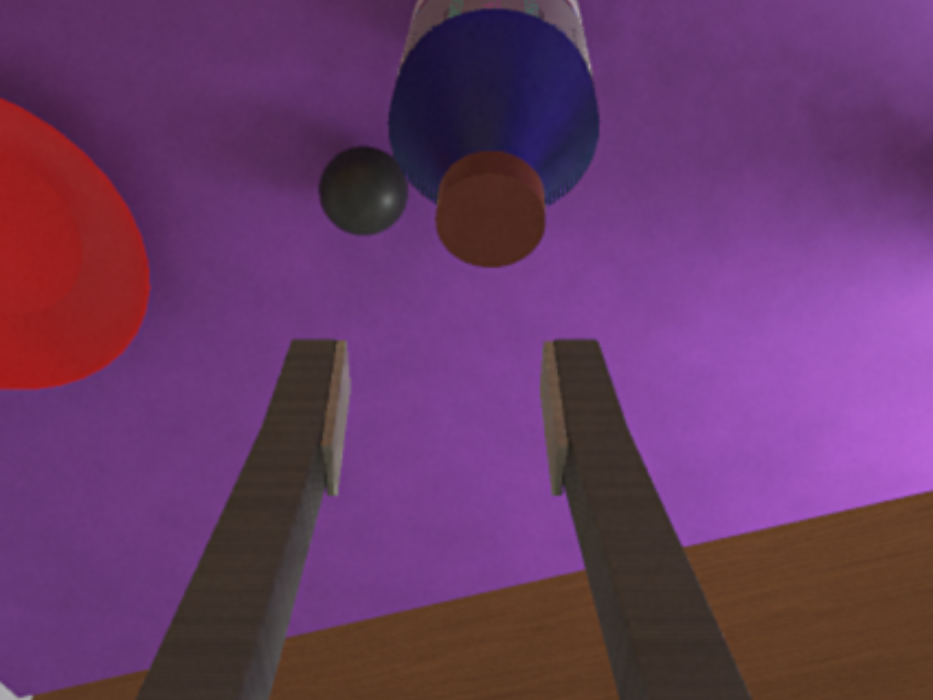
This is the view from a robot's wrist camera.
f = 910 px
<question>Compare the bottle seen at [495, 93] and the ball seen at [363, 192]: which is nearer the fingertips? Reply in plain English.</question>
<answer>The bottle — that one's closer.</answer>
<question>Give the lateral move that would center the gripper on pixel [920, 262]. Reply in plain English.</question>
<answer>About 24.2 cm to the right, I think.</answer>
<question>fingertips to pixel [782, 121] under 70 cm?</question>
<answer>Yes.</answer>
